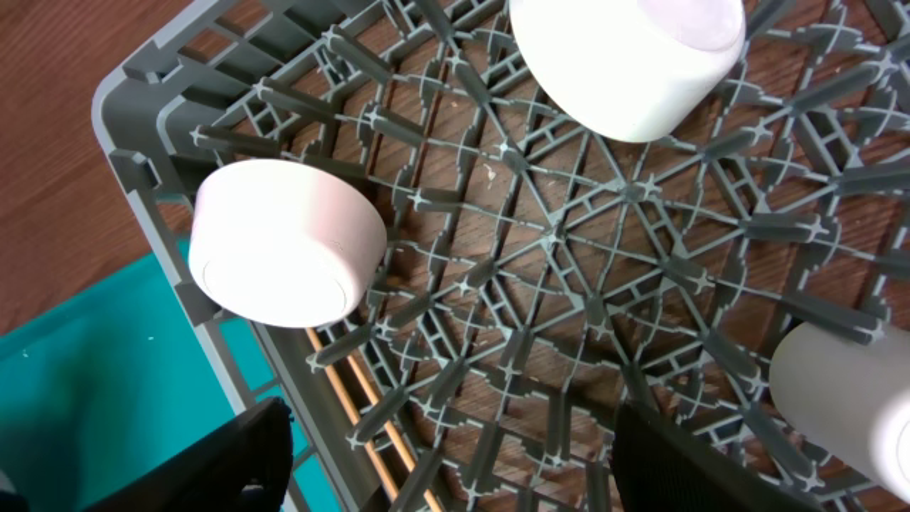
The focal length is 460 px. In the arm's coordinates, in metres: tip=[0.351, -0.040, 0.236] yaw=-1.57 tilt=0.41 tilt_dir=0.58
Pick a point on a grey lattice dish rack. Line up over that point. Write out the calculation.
Grey lattice dish rack: at (452, 140)
Spot straight below the gripper: (529, 276)
Gap right in the picture ≈ -0.056 m
Gap up in the picture ≈ 0.095 m
Picture right, in the arm's axes = (cos(yaw), sin(yaw)) = (cos(-1.57), sin(-1.57)) = (0.001, -1.000)
Picture up, in the arm's axes = (-sin(yaw), cos(yaw)) = (1.000, 0.001)
Move = gap right × picture right + gap up × picture up = -0.056 × (0.001, -1.000) + 0.095 × (1.000, 0.001) = (0.095, 0.056) m
New position = tip + move = (0.351, -0.040) + (0.095, 0.056) = (0.446, 0.016) m
Length of the move = √(0.095² + 0.056²) = 0.110 m
Lined up already (within 0.02 m)? 0.110 ≥ 0.02, so no
